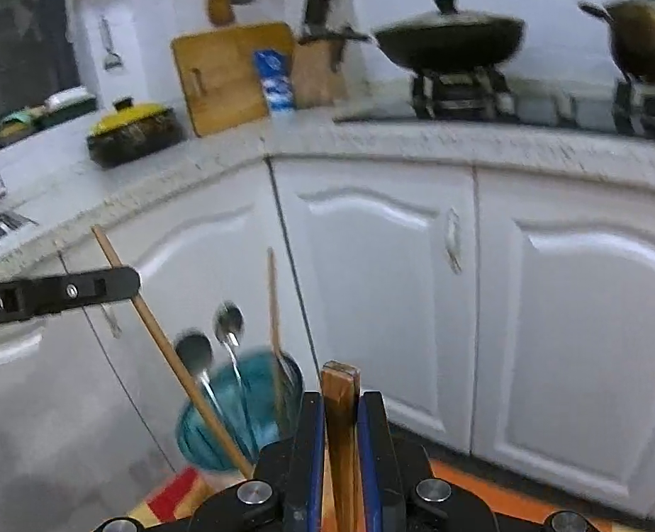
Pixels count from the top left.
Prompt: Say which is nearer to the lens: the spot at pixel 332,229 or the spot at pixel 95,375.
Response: the spot at pixel 95,375

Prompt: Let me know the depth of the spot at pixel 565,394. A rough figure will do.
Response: around 66 cm

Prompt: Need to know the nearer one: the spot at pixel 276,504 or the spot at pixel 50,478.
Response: the spot at pixel 276,504

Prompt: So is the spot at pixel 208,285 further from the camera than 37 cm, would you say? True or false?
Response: true

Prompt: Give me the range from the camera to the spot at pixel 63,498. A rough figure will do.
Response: around 64 cm

